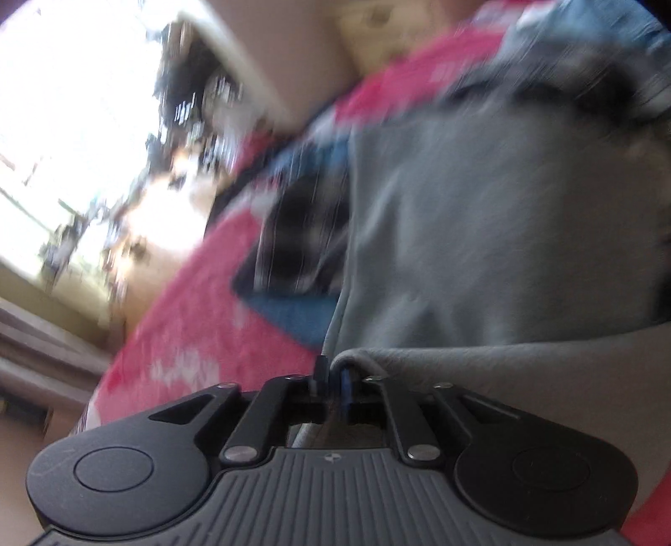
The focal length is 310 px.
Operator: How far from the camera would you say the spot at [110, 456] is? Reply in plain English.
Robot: 45 millimeters, roughly.
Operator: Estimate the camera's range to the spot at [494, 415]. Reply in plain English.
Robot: The spot at [494, 415] sits about 68 millimeters away.
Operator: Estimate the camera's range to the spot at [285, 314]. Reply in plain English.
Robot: 284 millimeters or so.
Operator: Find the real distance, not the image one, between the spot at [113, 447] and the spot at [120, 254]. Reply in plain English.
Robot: Straight line: 2438 millimeters.
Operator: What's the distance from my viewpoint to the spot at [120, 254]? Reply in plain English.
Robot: Somewhere near 1935 millimeters.
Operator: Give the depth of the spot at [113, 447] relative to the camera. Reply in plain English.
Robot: Roughly 48 millimeters from the viewpoint.
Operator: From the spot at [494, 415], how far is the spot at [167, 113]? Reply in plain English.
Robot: About 1860 millimeters apart.
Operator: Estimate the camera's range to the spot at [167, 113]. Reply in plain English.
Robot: Somewhere near 1338 millimeters.
